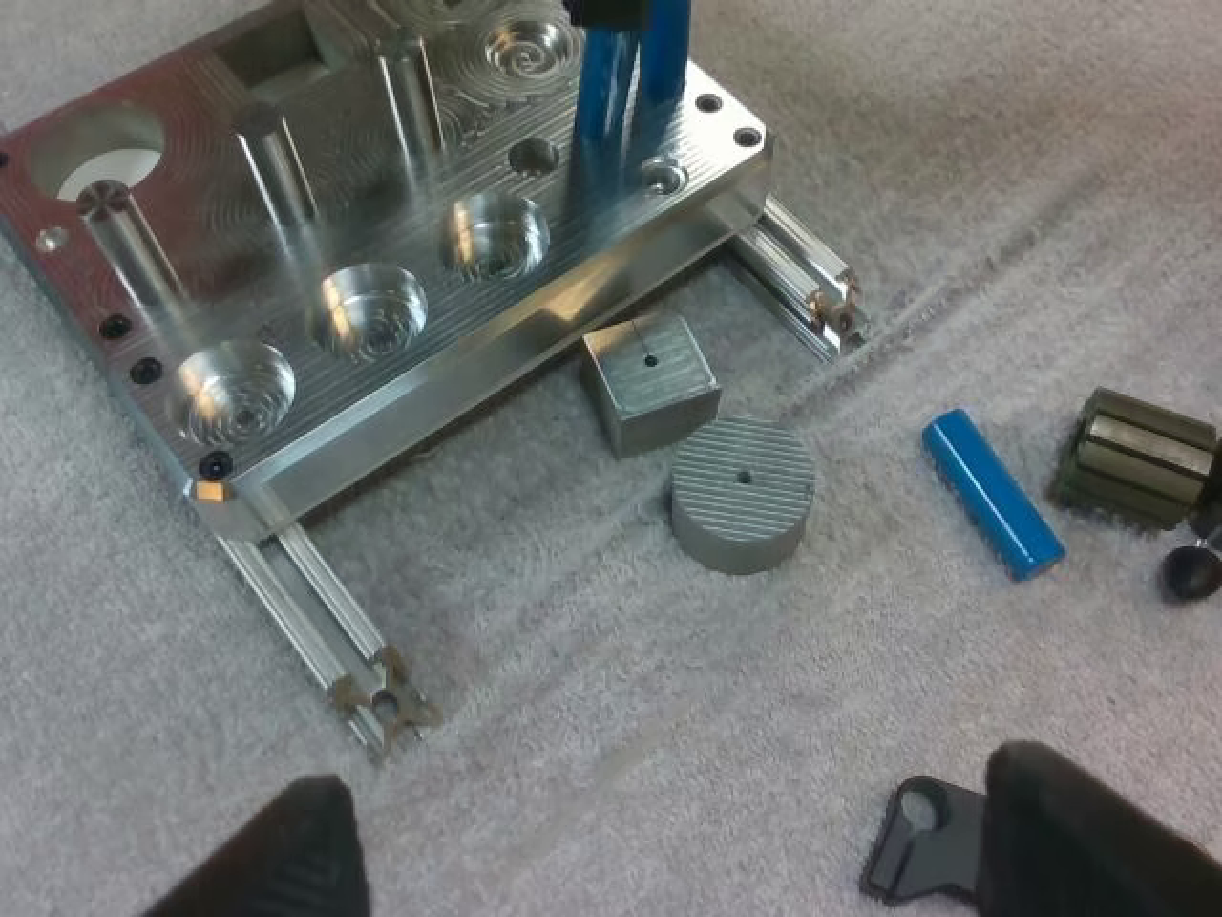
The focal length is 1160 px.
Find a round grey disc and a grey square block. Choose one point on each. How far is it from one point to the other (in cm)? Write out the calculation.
Round grey disc: at (745, 493), depth ≈ 39.6 cm
Grey square block: at (652, 383), depth ≈ 41.6 cm
Difference in the image plane ≈ 5.1 cm
Depth difference = 41.6 - 39.6 = 2.0 cm
Distance = √(difference in the image plane² + depth difference²) = √(5.1² + 2.0²) = 5.5 cm
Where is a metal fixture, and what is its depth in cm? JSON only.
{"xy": [382, 249], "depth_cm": 40.9}
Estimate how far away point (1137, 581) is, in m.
0.41
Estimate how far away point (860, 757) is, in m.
0.38
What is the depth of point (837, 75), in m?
0.53
